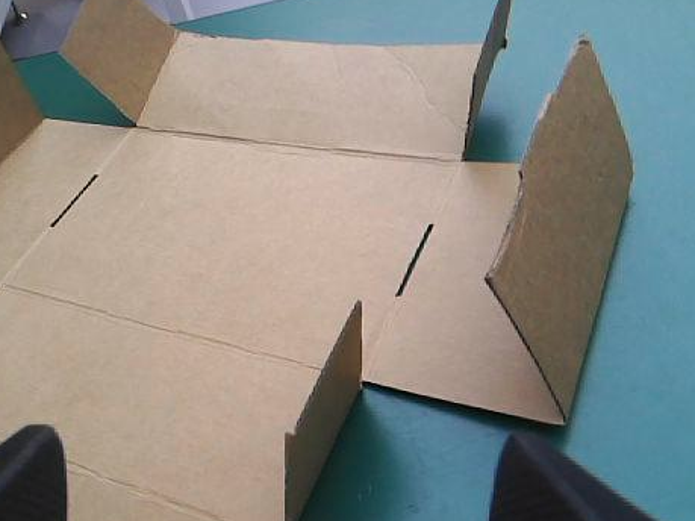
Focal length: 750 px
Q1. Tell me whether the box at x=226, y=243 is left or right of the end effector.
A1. Left

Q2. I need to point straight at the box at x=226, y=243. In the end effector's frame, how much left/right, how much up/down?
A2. 3.2 cm to the left, then 7.5 cm down

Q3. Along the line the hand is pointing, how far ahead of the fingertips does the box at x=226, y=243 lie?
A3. 36.7 cm

